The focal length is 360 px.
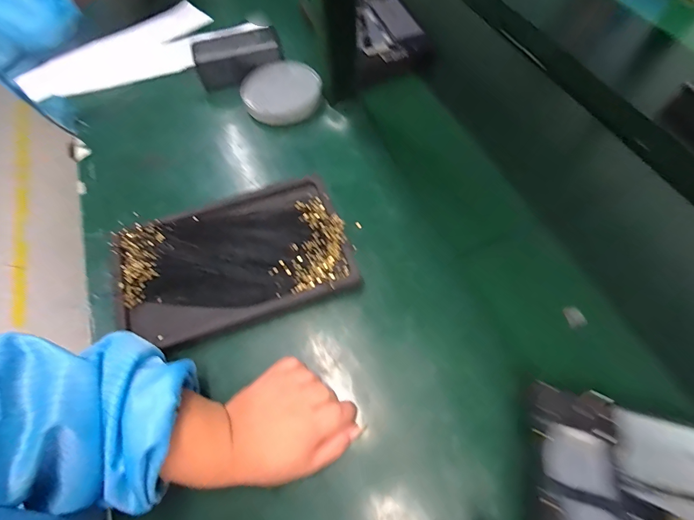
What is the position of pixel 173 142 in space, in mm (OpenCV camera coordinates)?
(-236, -161, 485)

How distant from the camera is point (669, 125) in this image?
0.476 meters

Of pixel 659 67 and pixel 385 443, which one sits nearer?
pixel 385 443

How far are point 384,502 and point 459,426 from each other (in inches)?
3.51

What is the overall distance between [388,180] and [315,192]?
0.327 feet

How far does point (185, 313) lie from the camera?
1.183 ft

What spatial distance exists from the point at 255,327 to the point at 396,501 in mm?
196

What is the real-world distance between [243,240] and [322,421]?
21.2 cm

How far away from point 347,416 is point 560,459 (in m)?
0.163

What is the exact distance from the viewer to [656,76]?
0.666m

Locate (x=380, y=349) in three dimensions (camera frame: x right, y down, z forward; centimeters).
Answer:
(3.4, 9.0, 35.8)

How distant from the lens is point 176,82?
0.521 m

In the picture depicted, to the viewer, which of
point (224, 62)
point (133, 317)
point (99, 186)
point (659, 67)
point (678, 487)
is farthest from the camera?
point (659, 67)

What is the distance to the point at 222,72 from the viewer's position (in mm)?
508

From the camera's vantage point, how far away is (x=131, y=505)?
23.8 centimetres

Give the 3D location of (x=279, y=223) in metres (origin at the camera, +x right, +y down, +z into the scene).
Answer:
(-0.077, -0.042, 0.408)

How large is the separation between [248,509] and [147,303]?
0.219m

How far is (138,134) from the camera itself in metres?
0.491

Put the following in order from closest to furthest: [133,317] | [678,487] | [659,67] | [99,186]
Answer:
[678,487] → [133,317] → [99,186] → [659,67]

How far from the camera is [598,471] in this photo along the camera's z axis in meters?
0.261

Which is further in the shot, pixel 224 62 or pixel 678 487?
pixel 224 62

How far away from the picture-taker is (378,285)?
1.267ft

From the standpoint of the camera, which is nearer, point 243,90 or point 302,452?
point 302,452
